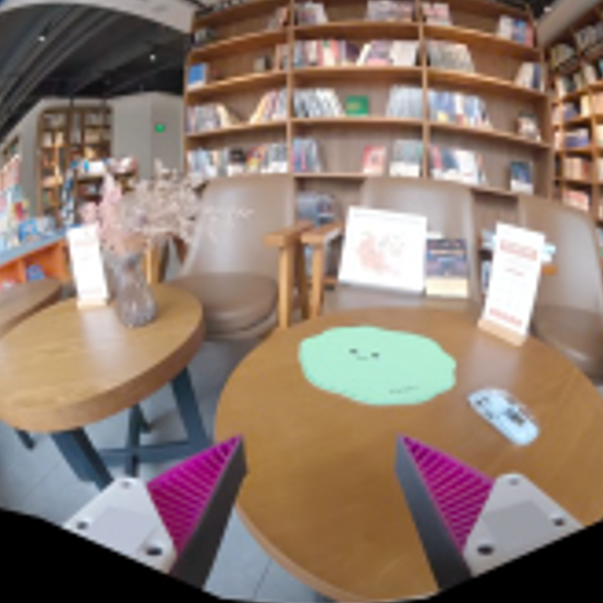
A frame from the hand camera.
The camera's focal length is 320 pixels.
Work out how far the surface at (494, 314) is from the surface at (420, 413). Answer in millimetres.
Around 331 mm.

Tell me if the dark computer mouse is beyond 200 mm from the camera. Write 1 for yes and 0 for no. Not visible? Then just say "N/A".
N/A

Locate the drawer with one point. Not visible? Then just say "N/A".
N/A

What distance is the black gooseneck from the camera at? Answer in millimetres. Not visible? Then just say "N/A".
N/A

